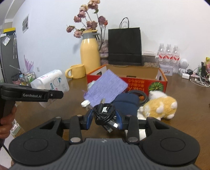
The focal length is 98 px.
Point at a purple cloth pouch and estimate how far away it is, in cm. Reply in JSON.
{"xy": [105, 87], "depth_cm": 34.1}
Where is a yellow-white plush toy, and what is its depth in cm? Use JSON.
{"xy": [160, 105], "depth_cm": 20.1}
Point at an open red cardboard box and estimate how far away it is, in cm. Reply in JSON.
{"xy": [131, 78], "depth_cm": 34.3}
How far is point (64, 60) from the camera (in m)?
1.090
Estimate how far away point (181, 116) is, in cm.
22.5
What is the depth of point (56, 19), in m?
0.906
